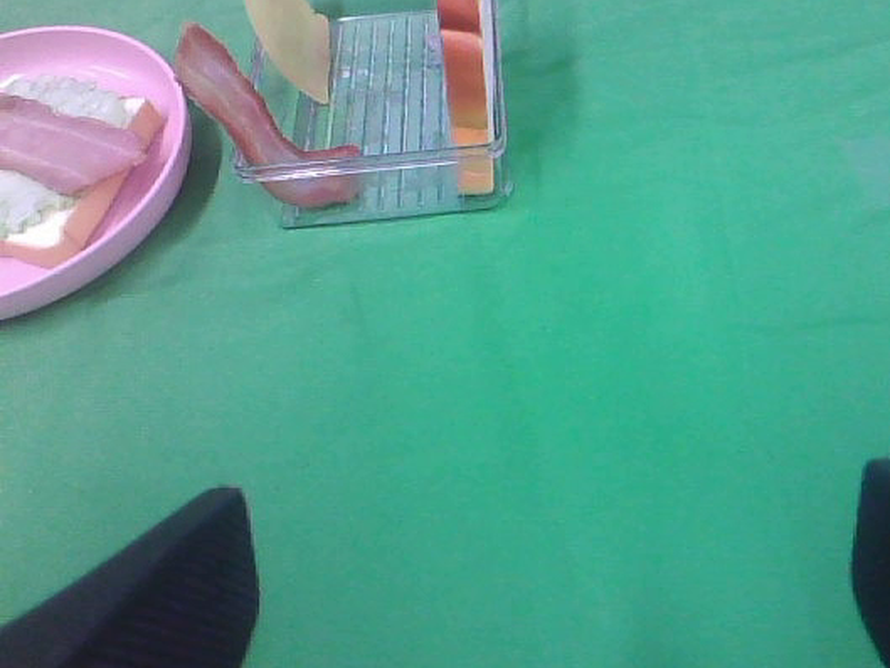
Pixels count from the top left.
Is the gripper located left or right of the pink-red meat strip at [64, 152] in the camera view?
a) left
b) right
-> b
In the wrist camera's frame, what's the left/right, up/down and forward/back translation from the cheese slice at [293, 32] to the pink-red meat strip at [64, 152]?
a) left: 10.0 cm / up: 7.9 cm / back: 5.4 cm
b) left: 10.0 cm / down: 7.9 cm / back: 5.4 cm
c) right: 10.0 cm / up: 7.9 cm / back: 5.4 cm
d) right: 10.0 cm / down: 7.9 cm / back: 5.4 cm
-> b
